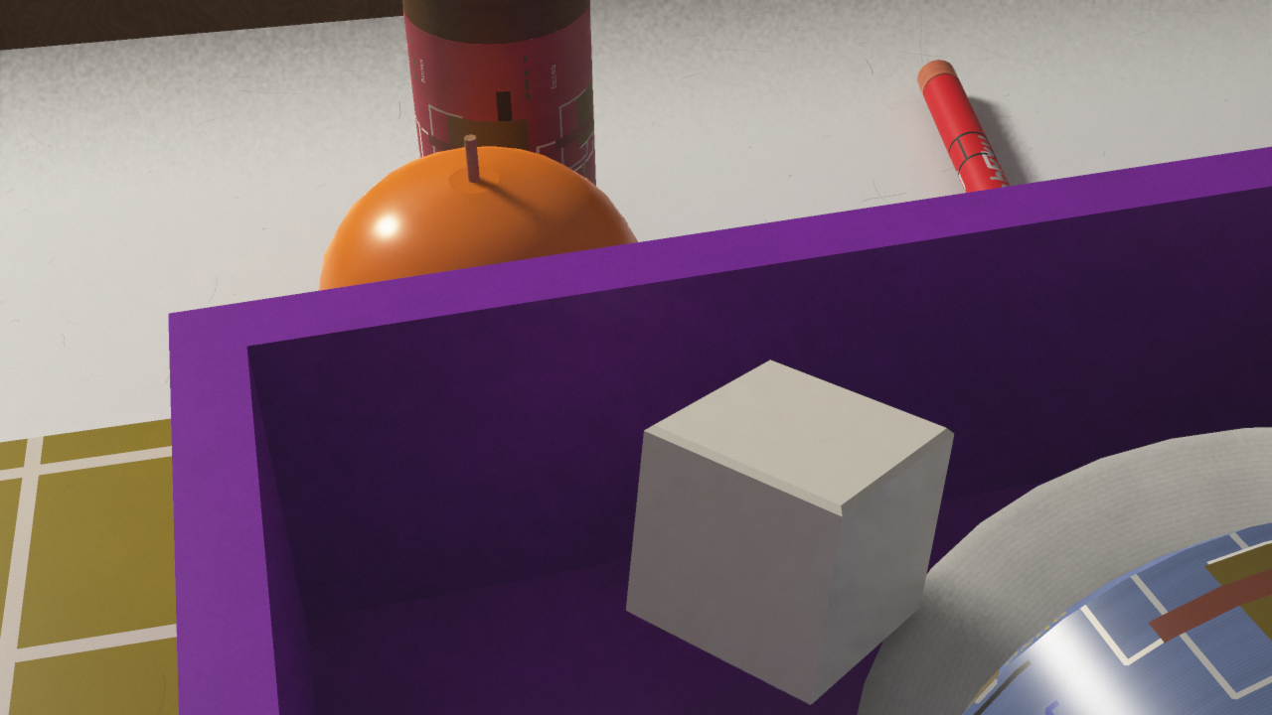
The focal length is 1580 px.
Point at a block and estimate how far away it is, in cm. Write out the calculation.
Pixel: (786, 525)
Endpoints: (726, 662), (833, 385)
Size in the image = √((833 − 726)² + (662 − 385)²) = 297 px
Physical size ≈ 4.7 cm
Depth = focal length × physical size / size in the image = 1580 × 4.7 / 297 = 25.0 cm
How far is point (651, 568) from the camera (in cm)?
24.7
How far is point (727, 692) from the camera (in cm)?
30.8
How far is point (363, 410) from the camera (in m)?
0.294
